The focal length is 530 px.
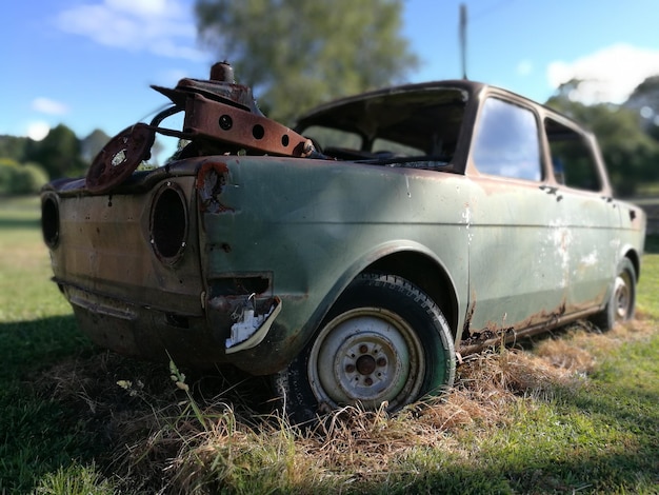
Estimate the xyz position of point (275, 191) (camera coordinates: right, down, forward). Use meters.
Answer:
(-0.22, -0.23, 2.14)

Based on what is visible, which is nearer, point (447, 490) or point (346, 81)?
point (447, 490)

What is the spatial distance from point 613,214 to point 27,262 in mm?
11681

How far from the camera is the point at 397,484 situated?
2.06 meters

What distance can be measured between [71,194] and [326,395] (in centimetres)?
178

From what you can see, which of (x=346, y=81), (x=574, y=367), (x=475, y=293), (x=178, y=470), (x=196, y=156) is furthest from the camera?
(x=346, y=81)

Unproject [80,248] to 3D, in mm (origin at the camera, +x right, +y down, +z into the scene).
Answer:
(-1337, 3, 2848)

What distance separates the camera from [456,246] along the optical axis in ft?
9.15

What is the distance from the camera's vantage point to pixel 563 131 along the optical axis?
16.0 ft

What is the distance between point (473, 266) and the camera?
9.52 feet

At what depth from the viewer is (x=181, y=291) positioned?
2176mm

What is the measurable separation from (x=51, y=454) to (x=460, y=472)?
1772mm

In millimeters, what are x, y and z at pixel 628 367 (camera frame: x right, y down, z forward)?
(2137, 853, 3783)

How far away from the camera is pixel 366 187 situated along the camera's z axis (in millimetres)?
2406

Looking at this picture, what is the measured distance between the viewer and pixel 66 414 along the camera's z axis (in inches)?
108

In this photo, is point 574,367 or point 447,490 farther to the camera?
point 574,367

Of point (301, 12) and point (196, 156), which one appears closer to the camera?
point (196, 156)

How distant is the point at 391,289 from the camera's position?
8.23 ft

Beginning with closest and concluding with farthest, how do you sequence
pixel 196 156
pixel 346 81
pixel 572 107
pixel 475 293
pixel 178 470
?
pixel 178 470, pixel 196 156, pixel 475 293, pixel 346 81, pixel 572 107

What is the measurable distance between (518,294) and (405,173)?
121 cm

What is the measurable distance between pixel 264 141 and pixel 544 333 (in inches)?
126

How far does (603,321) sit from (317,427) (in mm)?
3549

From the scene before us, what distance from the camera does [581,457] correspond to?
2395 millimetres
